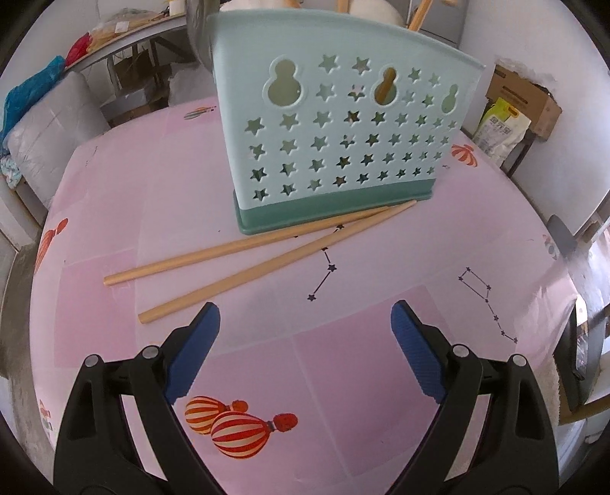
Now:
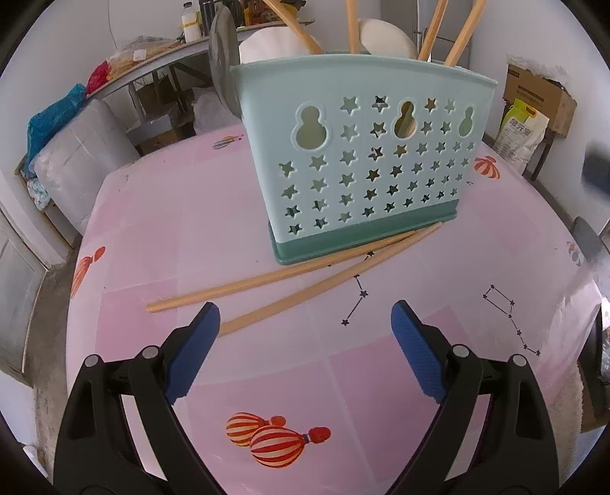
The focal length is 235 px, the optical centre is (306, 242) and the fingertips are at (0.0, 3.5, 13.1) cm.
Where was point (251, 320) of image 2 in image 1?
[210, 293]
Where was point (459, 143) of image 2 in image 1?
[440, 120]
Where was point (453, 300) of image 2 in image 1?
[428, 281]
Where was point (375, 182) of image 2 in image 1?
[349, 149]
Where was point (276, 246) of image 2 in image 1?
[240, 214]
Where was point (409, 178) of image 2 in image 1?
[385, 149]
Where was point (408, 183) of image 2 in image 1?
[384, 154]
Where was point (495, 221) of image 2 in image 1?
[471, 206]
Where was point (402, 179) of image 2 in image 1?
[378, 150]
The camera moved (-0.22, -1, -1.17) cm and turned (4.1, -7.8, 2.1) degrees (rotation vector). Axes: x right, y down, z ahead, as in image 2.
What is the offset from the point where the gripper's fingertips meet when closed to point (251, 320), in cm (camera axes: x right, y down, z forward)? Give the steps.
Match in image 1: (210, 293)
Lens distortion: small
With the camera's turn undone = (210, 293) rotated by (-4.1, 7.8, -2.1) degrees = (246, 311)
Disparity in y = 311 - 320 = -9 px, too small to triangulate
Depth by eye ≈ 15.5 cm
Right of the camera ≈ -3.8 cm
Down from the camera ≈ 5.5 cm
From the fingertips = (right, down, depth) - fingertips = (-3.8, 5.5, 15.5) - (0.0, 3.5, 13.1) = (-3.8, 2.0, 2.4) cm
Would the fingertips close on that exact spot? no
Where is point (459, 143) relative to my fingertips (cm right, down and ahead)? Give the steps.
Match in image 1: (440, 120)
Lens distortion: too large to triangulate
Depth by eye ≈ 13.8 cm
Right of the camera ≈ 11.5 cm
Down from the camera ≈ -7.4 cm
From the fingertips = (right, down, depth) - fingertips = (11.5, -7.4, 13.8) - (0.0, 3.5, 13.1) = (11.5, -10.9, 0.7) cm
Would the fingertips close on that exact spot? no
